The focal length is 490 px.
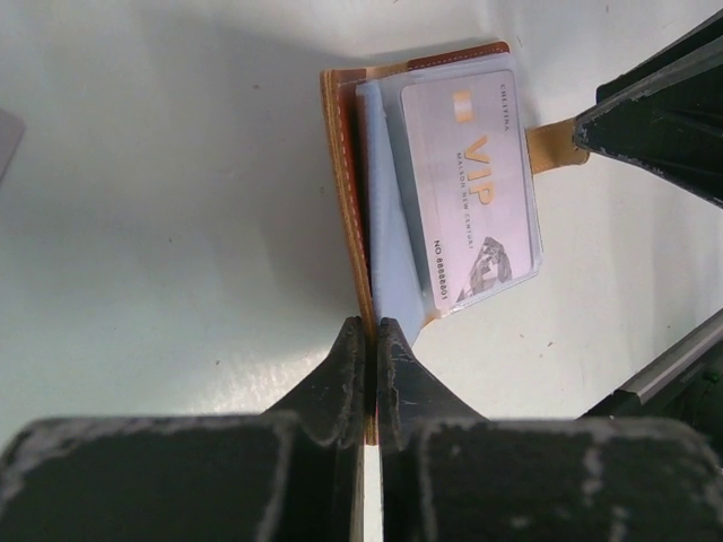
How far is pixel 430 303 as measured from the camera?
17.9 centimetres

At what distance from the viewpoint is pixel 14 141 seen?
130mm

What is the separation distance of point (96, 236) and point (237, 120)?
56mm

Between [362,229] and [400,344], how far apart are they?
0.132 feet

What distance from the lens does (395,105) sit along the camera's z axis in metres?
0.163

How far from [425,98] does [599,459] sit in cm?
15.4

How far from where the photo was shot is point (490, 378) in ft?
0.776

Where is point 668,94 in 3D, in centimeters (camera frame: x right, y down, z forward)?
(10.2, -5.9, 15.7)

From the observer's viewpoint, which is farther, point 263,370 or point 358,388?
point 263,370

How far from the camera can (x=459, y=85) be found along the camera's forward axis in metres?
0.175

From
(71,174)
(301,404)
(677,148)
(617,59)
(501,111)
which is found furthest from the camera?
(617,59)

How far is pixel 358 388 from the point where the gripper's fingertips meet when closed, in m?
0.056

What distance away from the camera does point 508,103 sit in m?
0.190

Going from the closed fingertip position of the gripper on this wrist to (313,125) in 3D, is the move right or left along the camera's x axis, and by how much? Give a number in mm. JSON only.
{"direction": "left", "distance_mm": 21}

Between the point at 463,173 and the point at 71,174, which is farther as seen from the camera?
the point at 463,173

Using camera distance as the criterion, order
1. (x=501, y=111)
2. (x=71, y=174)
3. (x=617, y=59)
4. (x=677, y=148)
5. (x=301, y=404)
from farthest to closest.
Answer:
(x=617, y=59) > (x=501, y=111) > (x=677, y=148) > (x=71, y=174) > (x=301, y=404)

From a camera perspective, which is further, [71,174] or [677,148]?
[677,148]

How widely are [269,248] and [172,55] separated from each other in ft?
0.218

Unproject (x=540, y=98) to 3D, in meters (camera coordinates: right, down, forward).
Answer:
(0.088, -0.085, 0.236)

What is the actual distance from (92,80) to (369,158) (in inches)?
3.18

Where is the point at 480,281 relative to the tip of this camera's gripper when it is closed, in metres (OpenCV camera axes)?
(0.043, -0.014, 0.038)

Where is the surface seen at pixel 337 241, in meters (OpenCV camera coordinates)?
(-0.009, -0.011, 0.184)

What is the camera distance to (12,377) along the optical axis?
0.442ft

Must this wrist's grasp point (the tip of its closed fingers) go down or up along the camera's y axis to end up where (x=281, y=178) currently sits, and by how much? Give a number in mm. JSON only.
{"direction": "up", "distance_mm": 50}

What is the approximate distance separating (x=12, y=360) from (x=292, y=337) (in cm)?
8.2

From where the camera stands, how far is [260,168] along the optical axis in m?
0.166

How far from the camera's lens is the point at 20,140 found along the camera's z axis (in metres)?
0.131
